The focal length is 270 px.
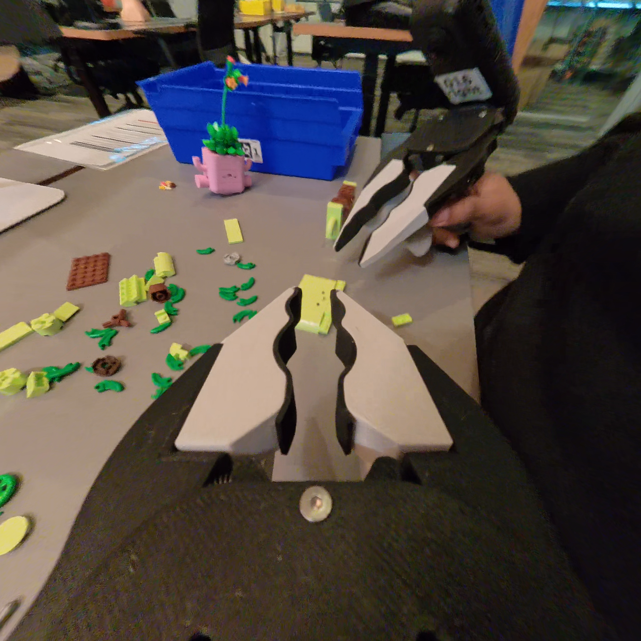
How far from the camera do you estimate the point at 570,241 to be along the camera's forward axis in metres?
0.181

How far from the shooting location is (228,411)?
0.236 feet

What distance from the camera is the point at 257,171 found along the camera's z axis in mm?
433

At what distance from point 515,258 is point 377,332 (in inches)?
12.16

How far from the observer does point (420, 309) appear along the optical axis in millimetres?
249

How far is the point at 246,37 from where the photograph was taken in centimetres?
311.5

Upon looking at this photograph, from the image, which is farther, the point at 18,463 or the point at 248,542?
the point at 18,463

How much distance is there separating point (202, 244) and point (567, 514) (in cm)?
36.2

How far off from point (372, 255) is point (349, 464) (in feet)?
0.510

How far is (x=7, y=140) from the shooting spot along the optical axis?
2.260m

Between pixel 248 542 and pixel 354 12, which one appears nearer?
pixel 248 542

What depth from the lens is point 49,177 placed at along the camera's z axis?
40.3 centimetres

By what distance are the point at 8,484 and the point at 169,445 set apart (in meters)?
0.175

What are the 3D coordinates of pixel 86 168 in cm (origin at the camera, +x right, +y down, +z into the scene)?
(-37.1, -24.1, 42.7)

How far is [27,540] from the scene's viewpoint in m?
0.139

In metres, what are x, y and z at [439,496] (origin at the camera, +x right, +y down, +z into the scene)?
(0.023, 0.034, 0.051)

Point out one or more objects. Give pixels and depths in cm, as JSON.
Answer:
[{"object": "lime-green curved panel", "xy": [316, 305], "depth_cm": 23.7}, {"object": "finished pink flower pot", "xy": [222, 170], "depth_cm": 34.9}, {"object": "blue bin", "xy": [270, 118], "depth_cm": 36.4}, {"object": "grey tabletop", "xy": [121, 215], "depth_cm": 34.3}]

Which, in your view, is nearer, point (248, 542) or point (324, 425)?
point (248, 542)
